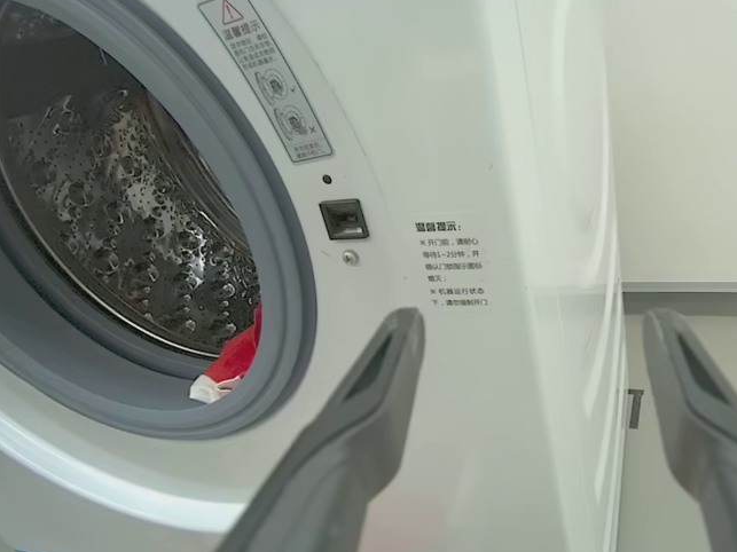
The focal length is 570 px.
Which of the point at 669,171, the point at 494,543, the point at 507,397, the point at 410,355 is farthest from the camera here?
the point at 669,171

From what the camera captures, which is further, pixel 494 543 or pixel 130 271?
pixel 130 271

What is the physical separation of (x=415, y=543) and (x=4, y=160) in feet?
1.441

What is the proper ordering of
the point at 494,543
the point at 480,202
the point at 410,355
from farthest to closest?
the point at 494,543, the point at 480,202, the point at 410,355

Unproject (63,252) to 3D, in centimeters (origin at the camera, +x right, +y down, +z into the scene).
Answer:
(-26.0, -1.9, 57.0)

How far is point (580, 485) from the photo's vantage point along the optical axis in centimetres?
36.3

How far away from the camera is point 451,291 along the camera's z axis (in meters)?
0.282

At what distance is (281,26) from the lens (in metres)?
0.275

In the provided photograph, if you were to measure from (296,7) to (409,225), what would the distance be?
3.93 inches

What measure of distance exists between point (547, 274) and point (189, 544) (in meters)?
0.396

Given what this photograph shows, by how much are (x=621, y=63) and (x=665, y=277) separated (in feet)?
1.168

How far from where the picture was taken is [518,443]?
31.5 cm

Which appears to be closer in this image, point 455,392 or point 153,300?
point 455,392

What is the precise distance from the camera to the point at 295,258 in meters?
0.338

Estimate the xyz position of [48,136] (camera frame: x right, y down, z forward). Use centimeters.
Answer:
(-25.5, -11.3, 54.0)

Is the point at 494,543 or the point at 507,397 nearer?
the point at 507,397

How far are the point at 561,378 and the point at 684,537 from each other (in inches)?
16.60

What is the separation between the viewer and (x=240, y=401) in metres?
0.416

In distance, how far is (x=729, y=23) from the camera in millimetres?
693

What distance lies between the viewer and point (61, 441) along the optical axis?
1.770 ft

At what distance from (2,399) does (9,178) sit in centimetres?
18.5

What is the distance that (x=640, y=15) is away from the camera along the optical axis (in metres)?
0.744

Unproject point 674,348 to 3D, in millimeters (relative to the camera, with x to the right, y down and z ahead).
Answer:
(55, 13, 93)
